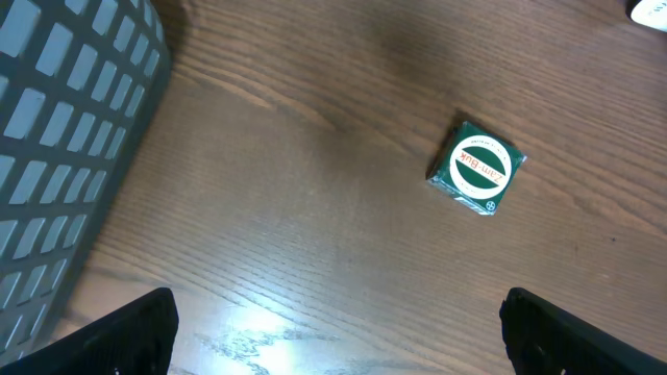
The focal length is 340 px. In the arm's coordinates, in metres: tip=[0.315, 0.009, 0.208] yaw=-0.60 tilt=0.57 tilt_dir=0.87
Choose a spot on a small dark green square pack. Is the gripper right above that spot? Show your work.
Small dark green square pack: pixel (480, 163)
Where the gripper would land: (319, 249)
Error right in the picture: about 0.141 m
Error up in the picture: about 0.079 m
Picture right, in the arm's axes = (cos(yaw), sin(yaw)) = (cos(-0.60), sin(-0.60)) = (0.825, -0.565)
Picture up, in the arm's axes = (-sin(yaw), cos(yaw)) = (0.565, 0.825)
Move = error right * picture right + error up * picture up = 0.141 * (0.825, -0.565) + 0.079 * (0.565, 0.825) = (0.161, -0.014) m
Goal = tip + move = (0.315, 0.009) + (0.161, -0.014) = (0.476, -0.005) m
Length of the move = sqrt(0.161^2 + (-0.014)^2) = 0.162 m
Lined up (within 0.02 m)? 0.162 >= 0.02, so no
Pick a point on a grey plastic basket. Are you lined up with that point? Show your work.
Grey plastic basket: pixel (87, 61)
Where the gripper would land: (319, 249)
Error right in the picture: about -0.140 m
Error up in the picture: about 0.118 m
Picture right, in the arm's axes = (cos(yaw), sin(yaw)) = (cos(-0.60), sin(-0.60)) = (0.825, -0.565)
Picture up, in the arm's axes = (-sin(yaw), cos(yaw)) = (0.565, 0.825)
Move = error right * picture right + error up * picture up = -0.140 * (0.825, -0.565) + 0.118 * (0.565, 0.825) = (-0.049, 0.176) m
Goal = tip + move = (0.315, 0.009) + (-0.049, 0.176) = (0.266, 0.185) m
Length of the move = sqrt((-0.049)^2 + 0.176^2) = 0.183 m
Lined up (within 0.02 m)? 0.183 >= 0.02, so no
